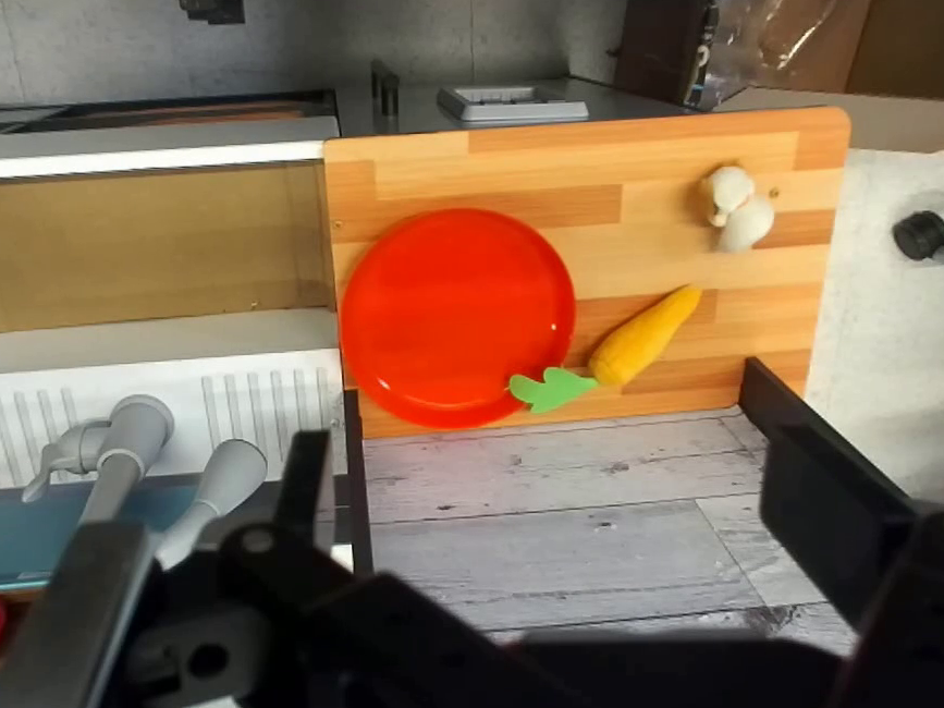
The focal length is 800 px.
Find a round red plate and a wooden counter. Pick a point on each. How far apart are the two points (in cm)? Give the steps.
Round red plate: at (454, 319), depth ~ 63.7 cm
Wooden counter: at (525, 159), depth ~ 59.2 cm
Gap across the image ~ 12.6 cm
Depth gap = 63.7 - 59.2 = 4.5 cm
Straight-line distance = sqrt(gap across the image**2 + depth gap**2) = sqrt(12.6**2 + 4.5**2) = 13.4 cm
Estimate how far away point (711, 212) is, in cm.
60.8
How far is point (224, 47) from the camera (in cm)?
107.7
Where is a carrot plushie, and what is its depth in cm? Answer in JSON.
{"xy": [647, 336], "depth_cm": 64.1}
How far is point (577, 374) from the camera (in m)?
0.670
